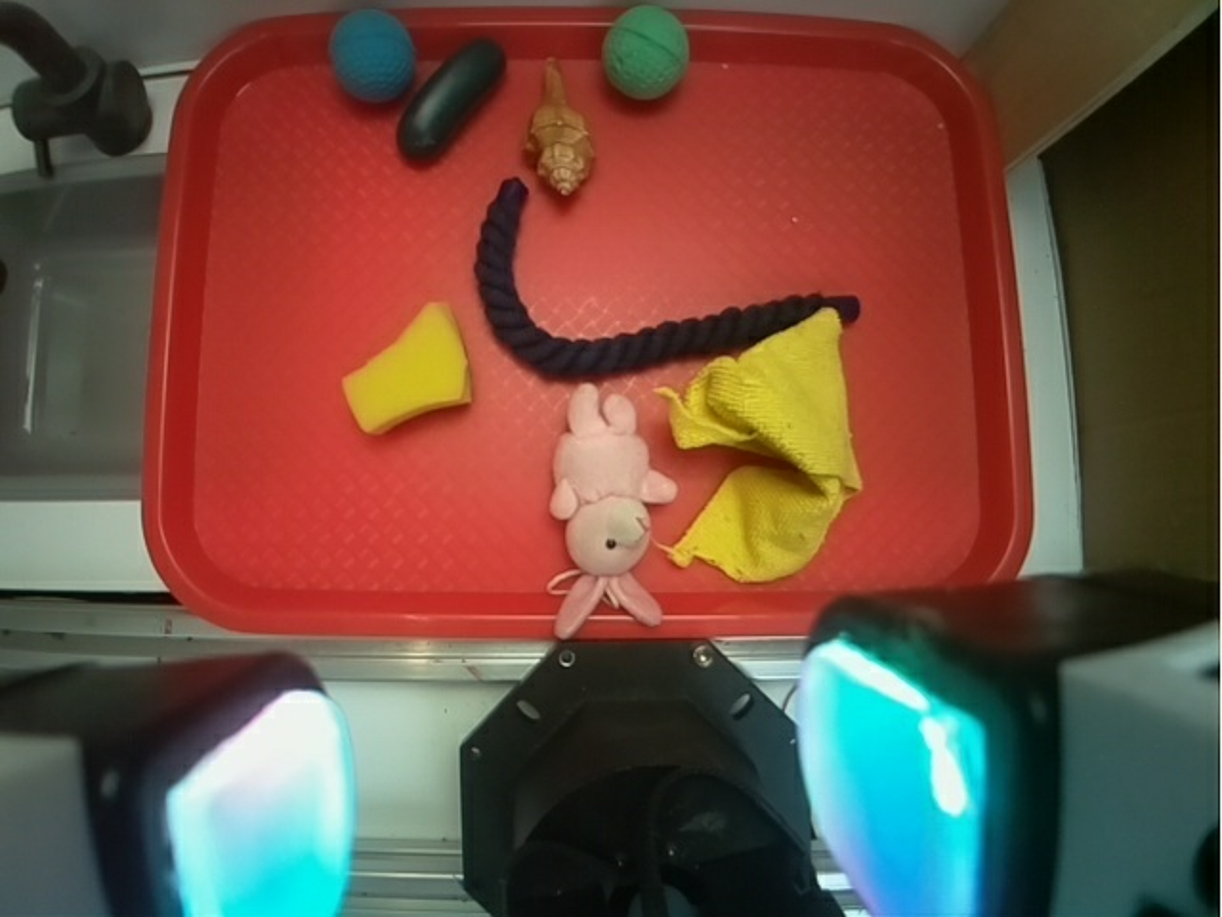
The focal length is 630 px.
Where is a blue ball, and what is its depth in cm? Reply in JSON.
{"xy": [373, 54], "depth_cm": 27.3}
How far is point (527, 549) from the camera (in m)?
0.29
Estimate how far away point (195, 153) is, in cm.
29.2
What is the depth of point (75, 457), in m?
0.29
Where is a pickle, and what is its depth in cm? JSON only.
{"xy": [453, 100], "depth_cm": 28.7}
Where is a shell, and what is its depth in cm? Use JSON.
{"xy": [558, 140], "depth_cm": 27.7}
